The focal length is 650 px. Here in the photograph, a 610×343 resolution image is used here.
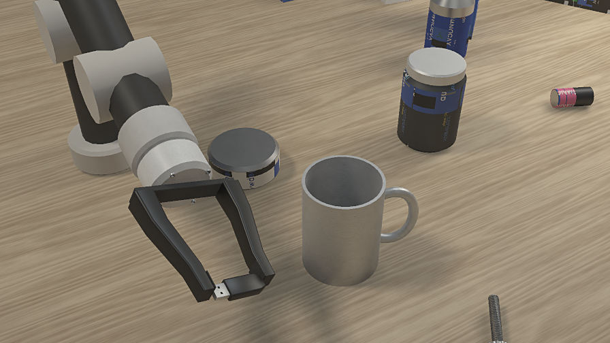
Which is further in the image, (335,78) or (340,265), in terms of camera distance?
(335,78)

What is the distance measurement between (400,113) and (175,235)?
1.285ft

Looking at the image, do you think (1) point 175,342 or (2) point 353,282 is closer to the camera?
(1) point 175,342

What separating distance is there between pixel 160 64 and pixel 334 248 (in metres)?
0.239

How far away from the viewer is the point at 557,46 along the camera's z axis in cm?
102.6

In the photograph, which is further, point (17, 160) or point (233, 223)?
point (17, 160)

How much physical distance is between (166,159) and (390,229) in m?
0.276

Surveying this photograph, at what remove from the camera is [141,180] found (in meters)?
0.559

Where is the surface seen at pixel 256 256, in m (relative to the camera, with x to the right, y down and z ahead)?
(-0.040, 0.070, 0.530)

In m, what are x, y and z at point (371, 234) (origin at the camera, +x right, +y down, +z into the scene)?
(0.063, 0.059, 0.613)

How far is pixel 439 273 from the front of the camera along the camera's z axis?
25.89 inches

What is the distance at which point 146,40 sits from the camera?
626 mm

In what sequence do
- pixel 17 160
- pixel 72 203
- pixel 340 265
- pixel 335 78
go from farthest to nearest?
pixel 335 78
pixel 17 160
pixel 72 203
pixel 340 265

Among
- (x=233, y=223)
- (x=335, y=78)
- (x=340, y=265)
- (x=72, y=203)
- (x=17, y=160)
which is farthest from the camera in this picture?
(x=335, y=78)

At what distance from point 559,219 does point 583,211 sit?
34 mm

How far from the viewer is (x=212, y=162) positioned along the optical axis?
750 mm

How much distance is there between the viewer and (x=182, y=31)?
1069 mm

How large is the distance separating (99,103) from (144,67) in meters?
0.053

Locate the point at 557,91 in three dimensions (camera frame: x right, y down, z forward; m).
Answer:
(0.340, -0.108, 0.877)

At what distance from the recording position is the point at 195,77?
0.956 m

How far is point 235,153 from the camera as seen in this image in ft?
2.480

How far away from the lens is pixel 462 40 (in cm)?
94.4

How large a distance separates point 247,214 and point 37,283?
24.7 centimetres
